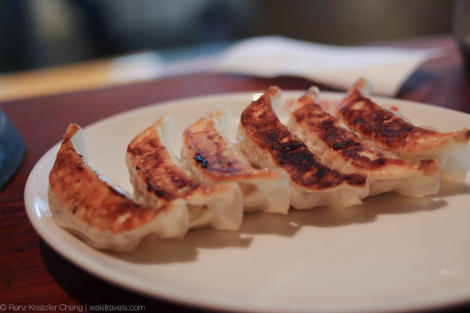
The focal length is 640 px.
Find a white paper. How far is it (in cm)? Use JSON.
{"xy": [325, 62], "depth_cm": 51.3}
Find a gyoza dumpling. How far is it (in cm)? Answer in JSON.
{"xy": [359, 152], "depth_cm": 29.7}
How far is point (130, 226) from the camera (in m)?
0.260
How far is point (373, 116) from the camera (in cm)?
32.5
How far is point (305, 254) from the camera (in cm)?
26.8
